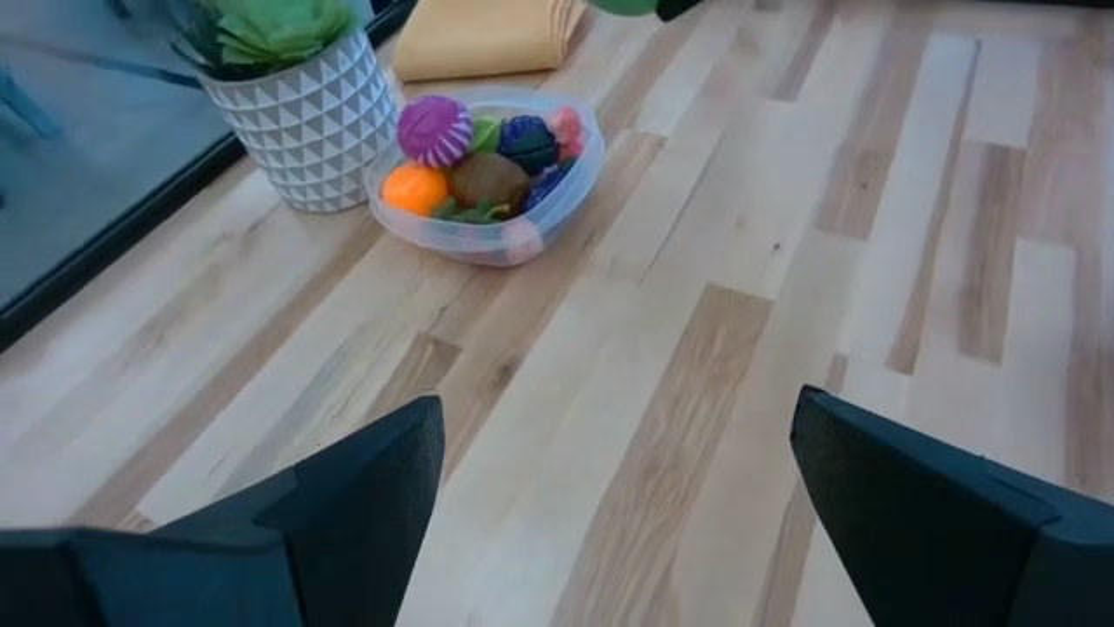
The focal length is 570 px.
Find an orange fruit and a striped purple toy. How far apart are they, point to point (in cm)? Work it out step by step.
Orange fruit: at (415, 185), depth ≈ 42.7 cm
Striped purple toy: at (436, 122), depth ≈ 41.1 cm
Offset across the image ≈ 4.6 cm
Depth offset = 42.7 − 41.1 = 1.6 cm
Straight-line distance = √(offset across the image² + depth offset²) = √(4.6² + 1.6²) = 4.9 cm
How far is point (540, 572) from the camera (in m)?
0.295
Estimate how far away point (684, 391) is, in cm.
34.7
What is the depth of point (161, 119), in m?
2.465
